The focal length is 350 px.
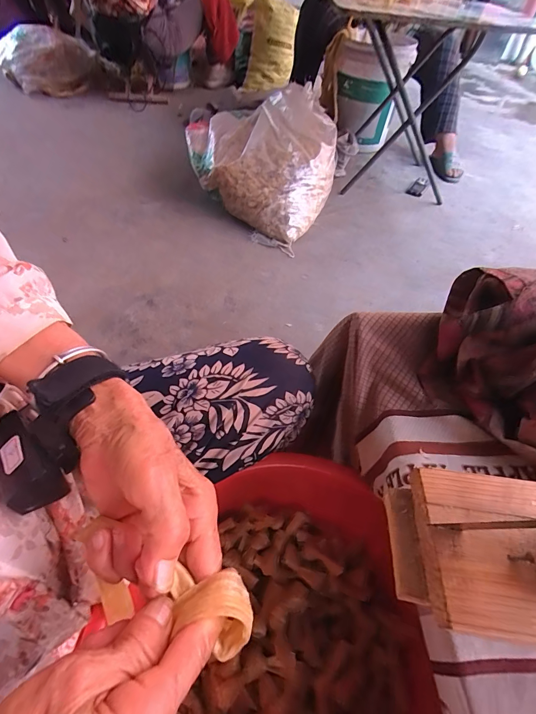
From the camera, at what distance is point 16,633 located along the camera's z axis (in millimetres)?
217

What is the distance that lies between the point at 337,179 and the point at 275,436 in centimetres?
132.9

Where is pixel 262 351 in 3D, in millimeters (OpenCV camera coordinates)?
(-5, -6, 342)

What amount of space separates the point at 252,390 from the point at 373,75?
4.974ft

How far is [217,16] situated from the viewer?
1723mm

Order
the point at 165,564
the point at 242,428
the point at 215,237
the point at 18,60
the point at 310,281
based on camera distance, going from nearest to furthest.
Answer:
1. the point at 165,564
2. the point at 242,428
3. the point at 310,281
4. the point at 215,237
5. the point at 18,60

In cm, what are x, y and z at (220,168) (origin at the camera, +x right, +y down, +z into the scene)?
(-14.7, -58.0, 106.8)

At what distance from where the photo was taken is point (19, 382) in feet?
0.778

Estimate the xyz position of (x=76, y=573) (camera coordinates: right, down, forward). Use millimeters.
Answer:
(-144, 163, 262)

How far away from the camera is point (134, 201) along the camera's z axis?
3.877 ft

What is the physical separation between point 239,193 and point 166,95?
4.328 feet

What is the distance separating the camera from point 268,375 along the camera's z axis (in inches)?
12.81

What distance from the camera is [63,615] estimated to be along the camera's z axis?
232 mm

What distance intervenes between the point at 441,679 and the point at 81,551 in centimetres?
26.1

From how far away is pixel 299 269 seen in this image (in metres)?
1.015

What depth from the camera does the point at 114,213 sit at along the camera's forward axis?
3.651ft

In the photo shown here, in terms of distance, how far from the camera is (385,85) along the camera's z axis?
1.299 metres

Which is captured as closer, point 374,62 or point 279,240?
point 279,240

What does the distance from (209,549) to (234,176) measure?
1095 millimetres

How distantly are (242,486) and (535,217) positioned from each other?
4.299 ft

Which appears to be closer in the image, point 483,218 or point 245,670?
point 245,670

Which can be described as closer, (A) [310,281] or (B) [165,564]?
(B) [165,564]

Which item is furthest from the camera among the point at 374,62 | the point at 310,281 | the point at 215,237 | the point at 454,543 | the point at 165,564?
the point at 374,62
